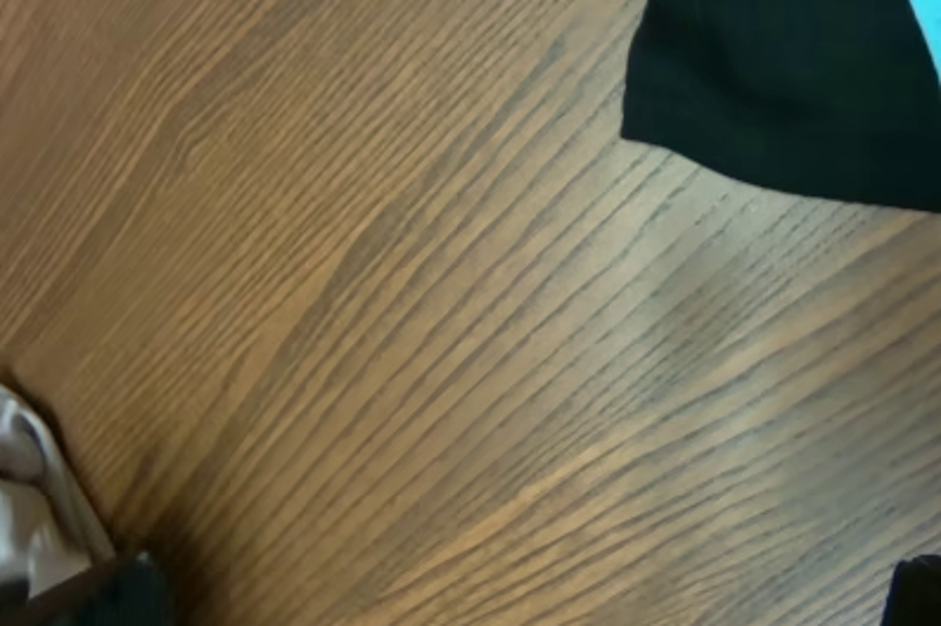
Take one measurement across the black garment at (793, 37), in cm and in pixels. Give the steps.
Actual size ~ 8.8 cm
Opposite edges: (641, 20), (928, 53)
Apparent size = sqrt((928 - 641)**2 + (53 - 20)**2) = 289 px
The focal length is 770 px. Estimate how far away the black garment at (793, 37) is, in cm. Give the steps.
Depth = focal length * actual size / apparent size = 770 * 8.8 / 289 = 23.4 cm
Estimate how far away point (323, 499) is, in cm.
33.4
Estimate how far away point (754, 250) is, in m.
0.258
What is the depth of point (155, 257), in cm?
35.0
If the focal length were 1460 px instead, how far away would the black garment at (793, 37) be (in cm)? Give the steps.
Depth = focal length * actual size / apparent size = 1460 * 8.8 / 289 = 44.5 cm
